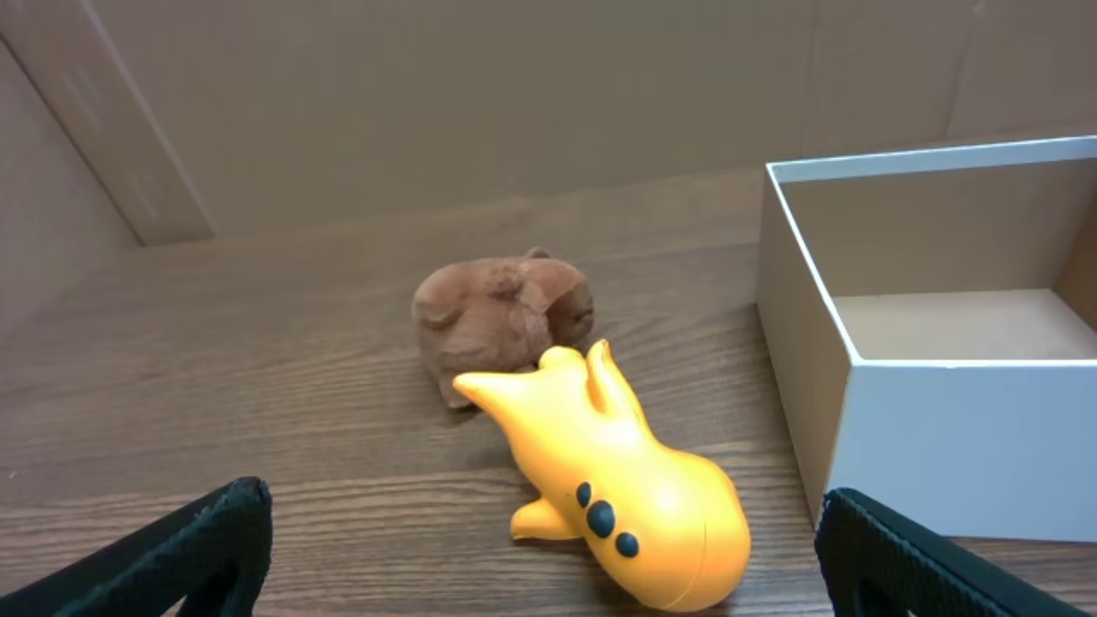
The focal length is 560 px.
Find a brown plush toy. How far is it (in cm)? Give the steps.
Pixel: (501, 307)
Edges: (421, 354), (576, 270)
Span in the image = sqrt((576 - 421)^2 + (354 - 270)^2) = 176 px
Real span: about 10.6 cm
Depth = focal length * real span / span in the image = 560 * 10.6 / 176 = 33.7 cm
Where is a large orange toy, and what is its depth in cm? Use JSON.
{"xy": [641, 497], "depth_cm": 20.4}
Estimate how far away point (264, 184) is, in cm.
61.8
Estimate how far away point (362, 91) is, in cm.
55.6
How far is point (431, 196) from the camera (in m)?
0.62
